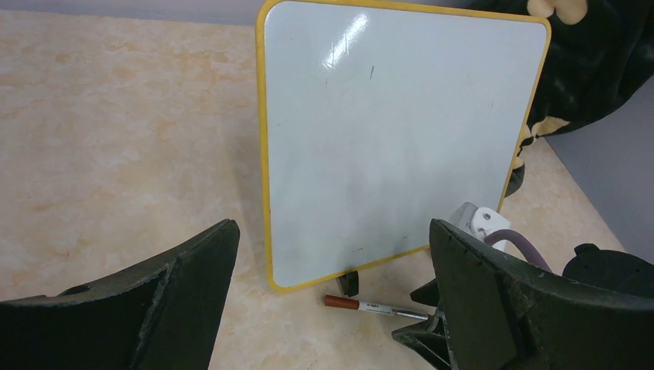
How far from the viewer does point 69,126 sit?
15.53 inches

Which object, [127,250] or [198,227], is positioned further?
[198,227]

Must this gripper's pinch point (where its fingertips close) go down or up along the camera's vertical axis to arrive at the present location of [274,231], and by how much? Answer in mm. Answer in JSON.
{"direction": "down", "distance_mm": 24}

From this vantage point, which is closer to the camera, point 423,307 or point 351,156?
point 351,156

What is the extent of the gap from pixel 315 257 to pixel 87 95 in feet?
1.178

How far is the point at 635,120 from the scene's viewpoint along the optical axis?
62.4cm

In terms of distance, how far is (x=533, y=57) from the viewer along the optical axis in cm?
38.1

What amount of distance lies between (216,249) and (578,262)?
242mm

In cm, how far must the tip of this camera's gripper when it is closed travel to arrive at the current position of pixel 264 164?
15.0

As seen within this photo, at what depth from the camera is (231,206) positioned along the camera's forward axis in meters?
0.410

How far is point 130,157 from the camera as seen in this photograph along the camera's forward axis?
40.0 centimetres

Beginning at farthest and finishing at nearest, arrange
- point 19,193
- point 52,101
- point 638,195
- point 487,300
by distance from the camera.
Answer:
point 638,195
point 52,101
point 19,193
point 487,300

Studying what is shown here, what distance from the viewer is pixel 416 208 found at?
1.313 ft

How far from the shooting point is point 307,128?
0.930ft

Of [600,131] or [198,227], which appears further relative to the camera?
[600,131]

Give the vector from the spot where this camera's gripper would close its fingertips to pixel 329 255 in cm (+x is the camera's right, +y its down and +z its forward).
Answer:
(-0.3, 5.7, 21.0)

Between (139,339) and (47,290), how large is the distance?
332 mm

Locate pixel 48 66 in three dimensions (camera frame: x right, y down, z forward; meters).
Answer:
(-0.367, -0.153, 0.425)

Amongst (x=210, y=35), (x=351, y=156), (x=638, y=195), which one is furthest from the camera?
(x=638, y=195)

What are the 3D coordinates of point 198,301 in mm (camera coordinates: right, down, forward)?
(-43, 37, 105)

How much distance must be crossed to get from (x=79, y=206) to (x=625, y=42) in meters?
0.728

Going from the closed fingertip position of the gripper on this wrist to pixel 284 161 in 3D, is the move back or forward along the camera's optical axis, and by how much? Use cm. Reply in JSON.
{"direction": "forward", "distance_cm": 13.9}

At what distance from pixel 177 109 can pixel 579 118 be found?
0.628 meters

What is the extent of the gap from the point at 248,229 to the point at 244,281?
0.063 metres

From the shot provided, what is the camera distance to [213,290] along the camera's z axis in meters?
0.118

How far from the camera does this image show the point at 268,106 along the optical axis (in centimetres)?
26.3

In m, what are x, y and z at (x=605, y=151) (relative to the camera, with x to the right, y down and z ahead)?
(0.557, -0.069, 0.673)
